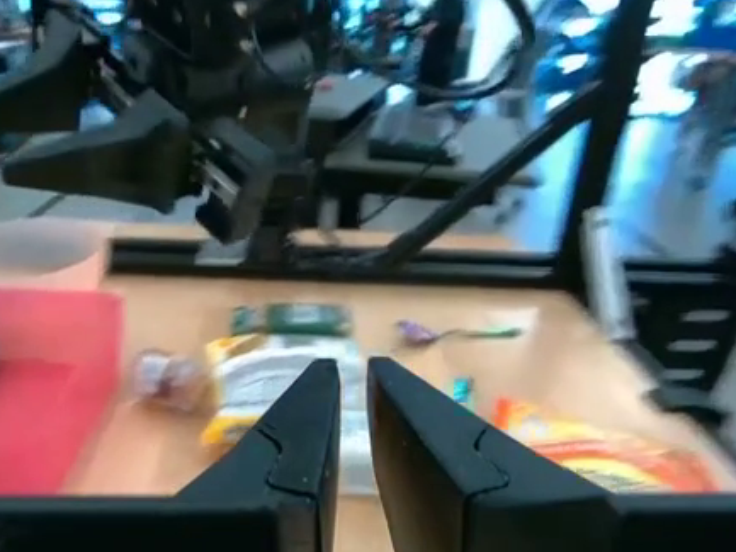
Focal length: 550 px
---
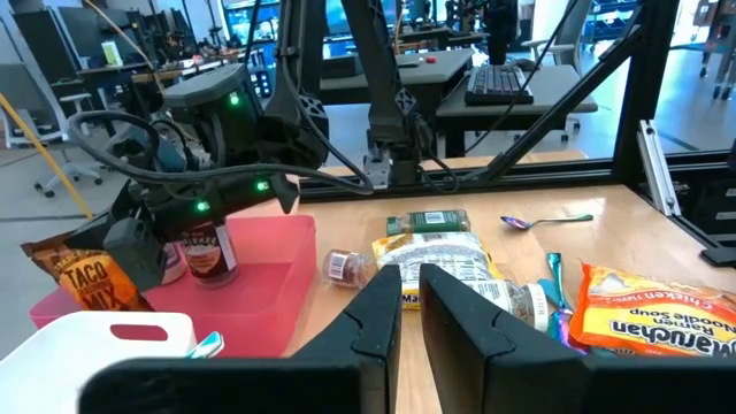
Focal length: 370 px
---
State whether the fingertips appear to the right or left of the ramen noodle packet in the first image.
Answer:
left
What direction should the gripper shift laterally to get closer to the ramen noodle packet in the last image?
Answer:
right
